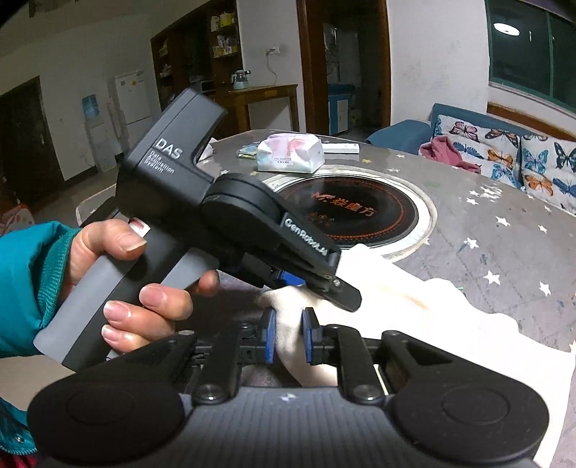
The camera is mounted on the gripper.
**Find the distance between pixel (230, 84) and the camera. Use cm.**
roughly 257.3cm

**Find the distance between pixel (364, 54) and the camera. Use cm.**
roughly 301.2cm

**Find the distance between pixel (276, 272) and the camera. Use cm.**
roughly 22.0cm

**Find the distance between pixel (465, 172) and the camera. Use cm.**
roughly 50.0cm

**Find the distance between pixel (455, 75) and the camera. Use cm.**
roughly 132.7cm

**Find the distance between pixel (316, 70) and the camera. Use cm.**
roughly 212.2cm

